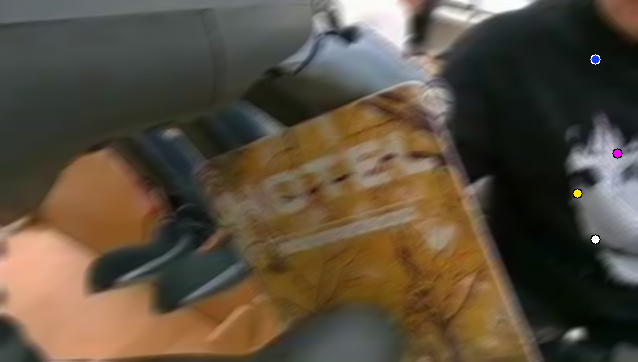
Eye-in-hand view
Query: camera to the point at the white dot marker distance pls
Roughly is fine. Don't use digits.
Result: forty-seven centimetres
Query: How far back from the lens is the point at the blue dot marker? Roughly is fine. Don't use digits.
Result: forty-five centimetres
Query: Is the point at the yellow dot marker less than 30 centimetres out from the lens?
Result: no
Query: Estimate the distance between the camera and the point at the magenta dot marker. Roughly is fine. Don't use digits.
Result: forty-five centimetres
